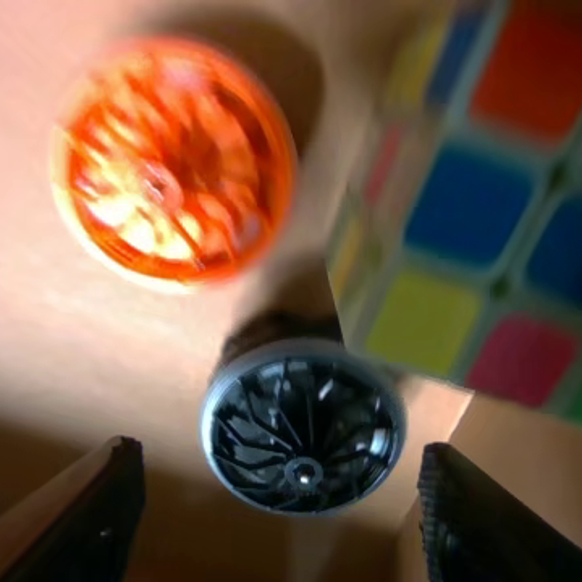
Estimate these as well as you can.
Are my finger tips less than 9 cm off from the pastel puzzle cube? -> yes
